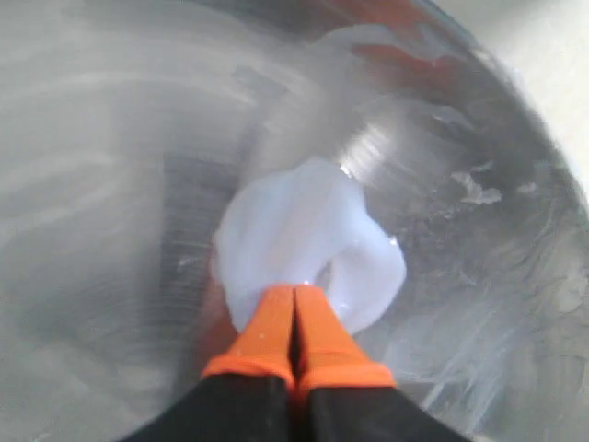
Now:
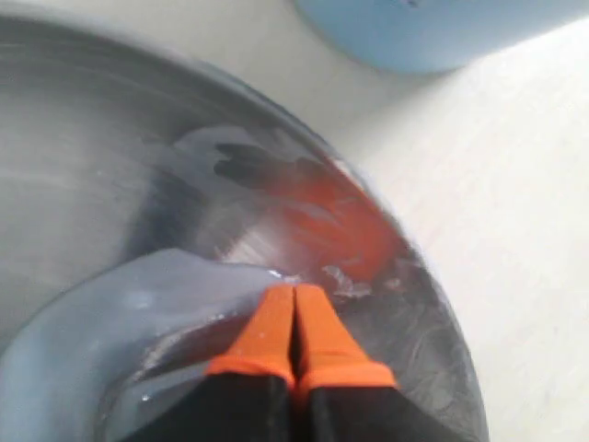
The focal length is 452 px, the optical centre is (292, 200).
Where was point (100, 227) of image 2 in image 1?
[244, 132]
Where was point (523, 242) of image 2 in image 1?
out of view
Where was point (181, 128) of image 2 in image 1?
[319, 28]
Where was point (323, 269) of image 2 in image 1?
[451, 175]
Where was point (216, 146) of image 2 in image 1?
[353, 47]
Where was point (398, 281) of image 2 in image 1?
[533, 185]
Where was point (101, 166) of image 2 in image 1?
[244, 69]
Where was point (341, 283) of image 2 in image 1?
[471, 189]
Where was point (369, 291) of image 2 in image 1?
[500, 197]
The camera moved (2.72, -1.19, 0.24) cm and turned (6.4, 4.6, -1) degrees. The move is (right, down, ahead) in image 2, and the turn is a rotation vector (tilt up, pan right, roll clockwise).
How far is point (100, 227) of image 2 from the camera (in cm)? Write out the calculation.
Match in image 1: (244, 132)
Lens distortion: small
With the camera's turn undone = (244, 132) rotated by (-6.4, -4.6, 1) degrees = (208, 181)
Shift in x = 208 − 100 = 108 px
Pixels from centre = 208 − 292 = -84 px
Depth = (focal length × move right − pixels from centre × move ahead) / shift = (452 × 2.72 − (-84) × 0.24) / 108 = (1229.44 − (-20.16)) / 108 = 1249.6 / 108 = 11.6 cm
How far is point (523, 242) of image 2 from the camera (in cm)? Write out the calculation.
Match in image 1: out of view, so can't triangulate
Depth ≈ 15.2 cm
